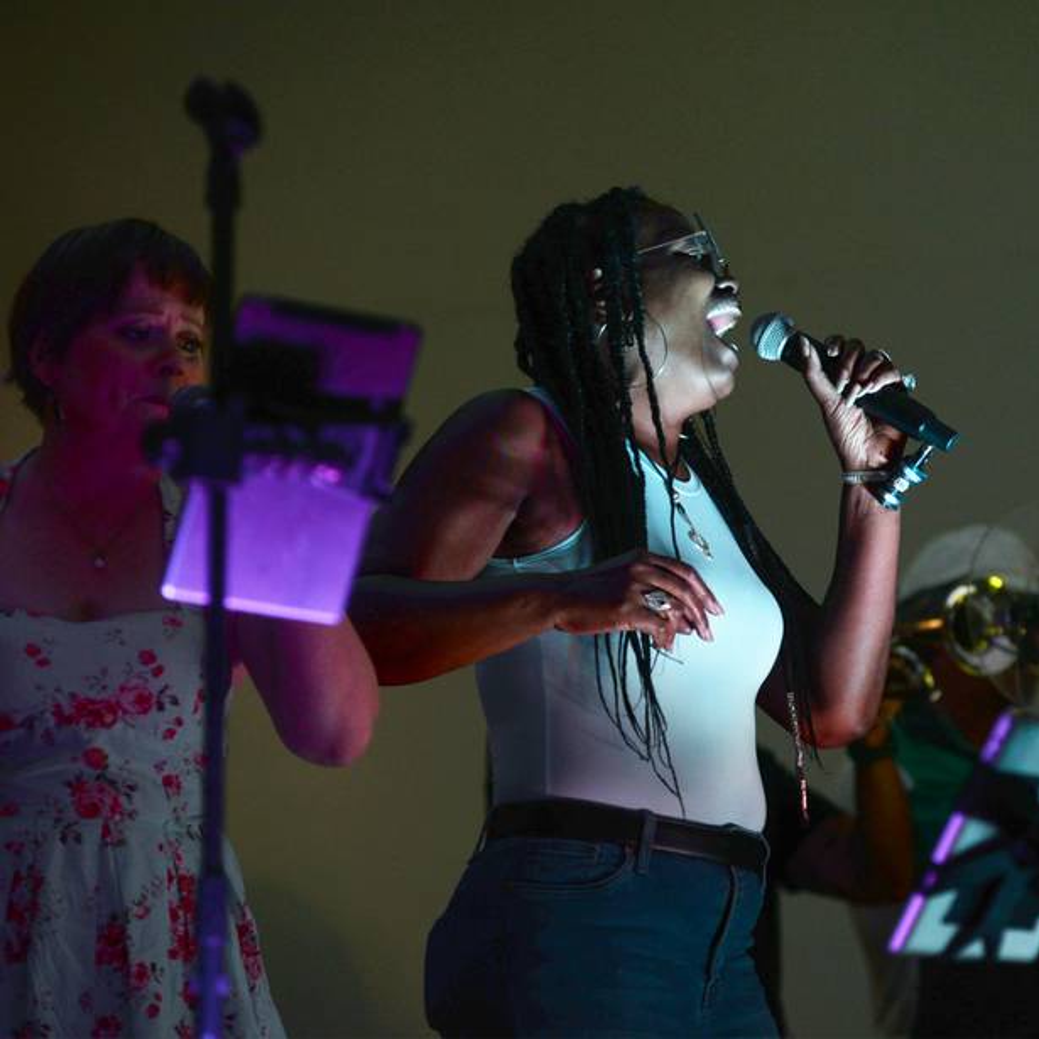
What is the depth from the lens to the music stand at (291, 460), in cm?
350.1
